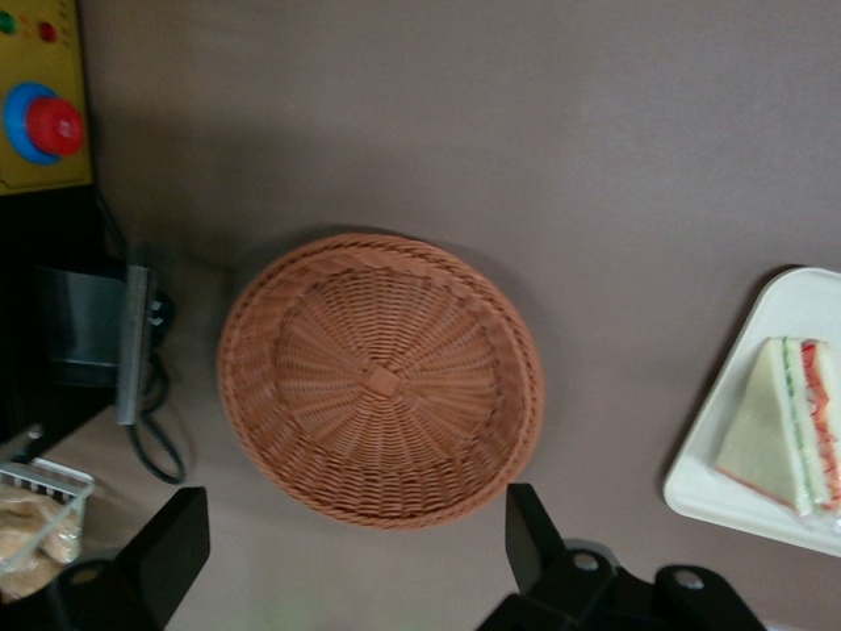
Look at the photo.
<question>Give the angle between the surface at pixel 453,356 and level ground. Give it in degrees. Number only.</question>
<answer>3</answer>
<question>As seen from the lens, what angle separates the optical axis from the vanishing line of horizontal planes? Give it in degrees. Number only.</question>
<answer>69</answer>
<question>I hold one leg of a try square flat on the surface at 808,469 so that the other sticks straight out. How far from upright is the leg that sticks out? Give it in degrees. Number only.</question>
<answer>45</answer>
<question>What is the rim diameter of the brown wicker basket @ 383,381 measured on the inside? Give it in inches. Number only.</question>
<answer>10.8</answer>
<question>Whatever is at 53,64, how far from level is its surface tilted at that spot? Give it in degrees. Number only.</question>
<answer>88</answer>
